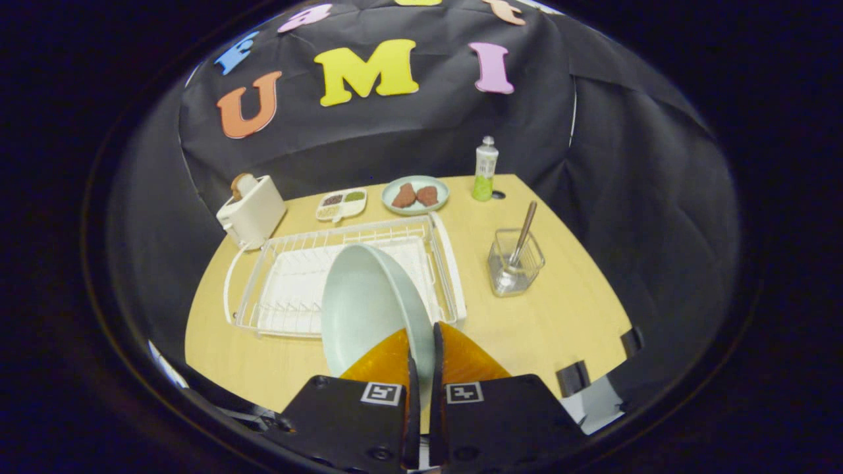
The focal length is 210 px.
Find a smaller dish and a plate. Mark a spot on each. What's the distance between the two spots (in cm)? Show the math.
Smaller dish: at (344, 203), depth ≈ 64.3 cm
Plate: at (419, 182), depth ≈ 71.4 cm
Gap across the image ≈ 26.2 cm
Depth gap = 71.4 − 64.3 = 7.1 cm
Straight-line distance = √(gap across the image² + depth gap²) = √(26.2² + 7.1²) = 27.1 cm
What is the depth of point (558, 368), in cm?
24.6
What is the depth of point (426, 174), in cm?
82.8
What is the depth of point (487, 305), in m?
0.37
